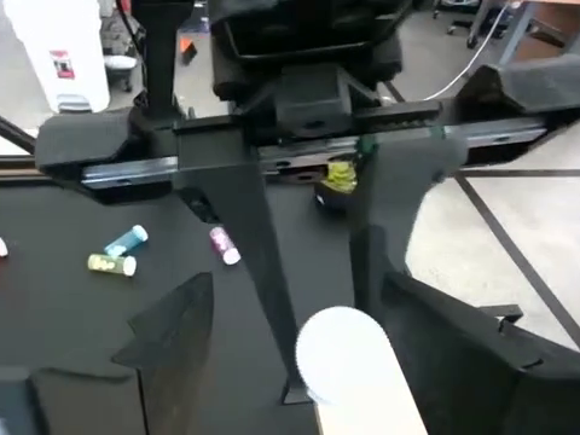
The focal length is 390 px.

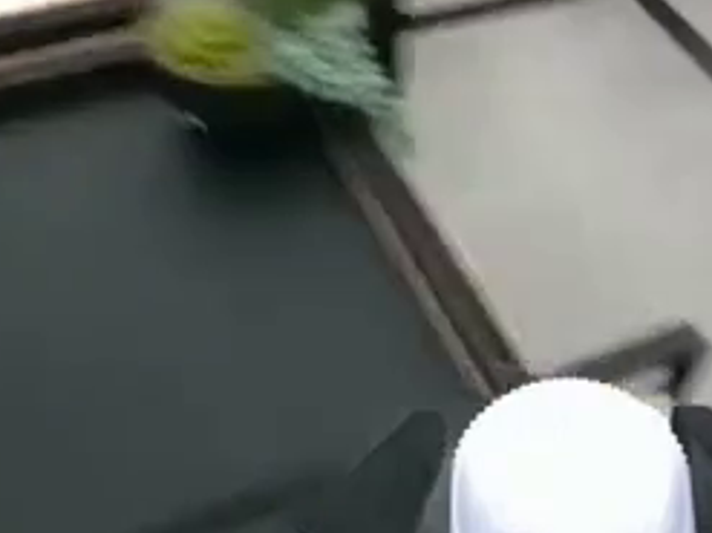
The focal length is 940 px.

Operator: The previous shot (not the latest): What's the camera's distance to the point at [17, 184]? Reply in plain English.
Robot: Measured from the camera, the point at [17, 184] is 64.0 centimetres away.
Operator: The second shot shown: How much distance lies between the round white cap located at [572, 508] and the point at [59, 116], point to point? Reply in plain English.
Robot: Measured in 3D, the distance from the round white cap located at [572, 508] to the point at [59, 116] is 56.0 centimetres.
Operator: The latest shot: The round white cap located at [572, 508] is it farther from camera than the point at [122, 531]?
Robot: No
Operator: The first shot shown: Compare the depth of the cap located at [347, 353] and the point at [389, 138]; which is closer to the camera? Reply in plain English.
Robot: Looking at the cap located at [347, 353] and the point at [389, 138], what sits nearer the lens is the cap located at [347, 353].
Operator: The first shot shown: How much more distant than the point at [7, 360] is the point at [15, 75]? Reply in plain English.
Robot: Behind the point at [7, 360], at a greater camera distance, sits the point at [15, 75], by 207.5 centimetres.
